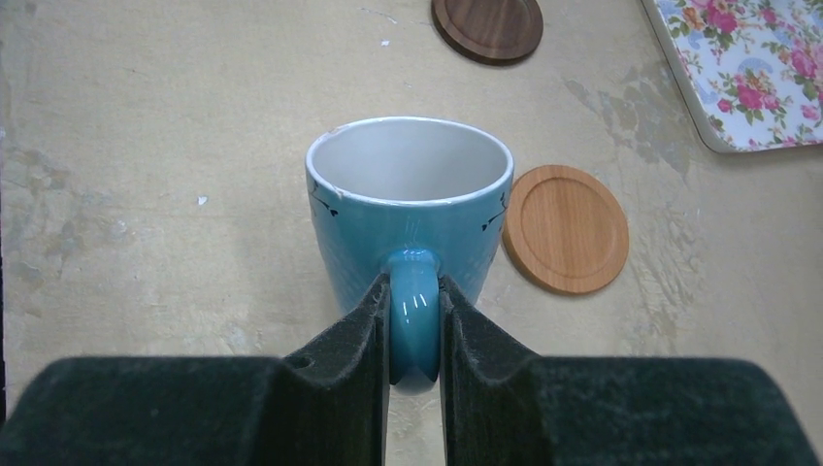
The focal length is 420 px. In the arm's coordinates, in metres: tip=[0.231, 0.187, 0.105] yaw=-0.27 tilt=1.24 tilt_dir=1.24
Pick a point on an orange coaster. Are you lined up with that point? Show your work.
Orange coaster: pixel (567, 227)
Spot straight below the gripper: (414, 282)
Gap right in the image ≈ 0.119 m
Gap up in the image ≈ 0.066 m
Image right, in the arm's axes = (cos(yaw), sin(yaw)) = (cos(-0.27), sin(-0.27)) = (0.964, -0.267)
Image up, in the arm's axes = (-sin(yaw), cos(yaw)) = (0.267, 0.964)
Move = gap right * image right + gap up * image up = 0.119 * (0.964, -0.267) + 0.066 * (0.267, 0.964) = (0.132, 0.032) m
Target = tip + move = (0.231, 0.187) + (0.132, 0.032) = (0.363, 0.219) m
Length of the move = sqrt(0.132^2 + 0.032^2) = 0.136 m
Lined up (within 0.02 m)? 0.136 >= 0.02, so no
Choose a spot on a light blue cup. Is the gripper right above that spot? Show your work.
Light blue cup: pixel (410, 174)
Spot straight below the gripper: (414, 282)
Gap right in the image ≈ 0.003 m
Gap up in the image ≈ 0.061 m
Image right, in the arm's axes = (cos(yaw), sin(yaw)) = (cos(-0.27), sin(-0.27)) = (0.964, -0.267)
Image up, in the arm's axes = (-sin(yaw), cos(yaw)) = (0.267, 0.964)
Move = gap right * image right + gap up * image up = 0.003 * (0.964, -0.267) + 0.061 * (0.267, 0.964) = (0.019, 0.058) m
Target = tip + move = (0.231, 0.187) + (0.019, 0.058) = (0.250, 0.245) m
Length of the move = sqrt(0.019^2 + 0.058^2) = 0.061 m
Lined up (within 0.02 m)? 0.061 >= 0.02, so no
